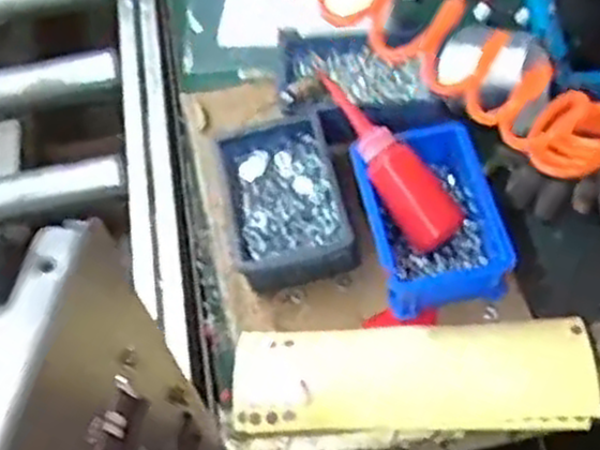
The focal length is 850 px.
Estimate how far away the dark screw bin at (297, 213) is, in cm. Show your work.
Opposite edges: (263, 125), (307, 283)
Real span ≈ 13.7 cm
Span in the image = √((307 − 263)² + (283 − 125)²) = 164 px
Depth = focal length × real span / span in the image = 850 × 13.7 / 164 = 71.0 cm
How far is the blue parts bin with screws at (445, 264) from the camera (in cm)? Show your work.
Opposite edges: (412, 128), (459, 302)
Real span ≈ 14.6 cm
Span in the image = √((459 − 412)² + (302 − 128)²) = 180 px
Depth = focal length × real span / span in the image = 850 × 14.6 / 180 = 68.9 cm
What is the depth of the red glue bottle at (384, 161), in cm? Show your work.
Opposite edges: (320, 71), (439, 247)
Real span ≈ 17.0 cm
Span in the image = √((439 − 320)² + (247 − 71)²) = 212 px
Depth = focal length × real span / span in the image = 850 × 17.0 / 212 = 68.2 cm
